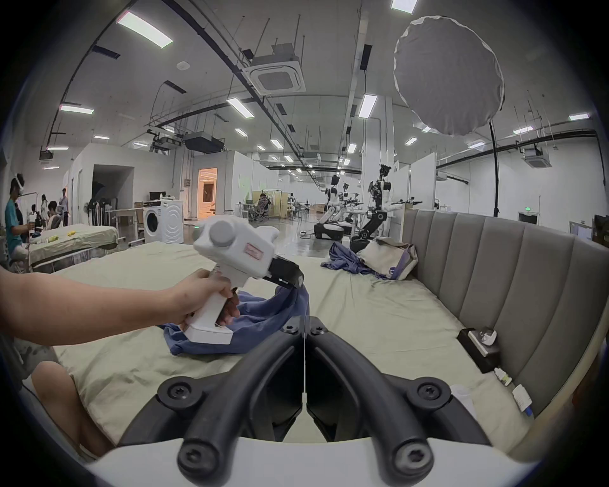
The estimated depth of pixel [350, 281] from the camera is 76.8 cm.
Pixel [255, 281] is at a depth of 72.1 cm.
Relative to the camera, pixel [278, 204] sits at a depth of 730.5 cm.
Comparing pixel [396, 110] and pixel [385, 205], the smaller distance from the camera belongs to pixel [385, 205].
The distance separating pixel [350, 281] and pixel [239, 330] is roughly 55.4 cm.
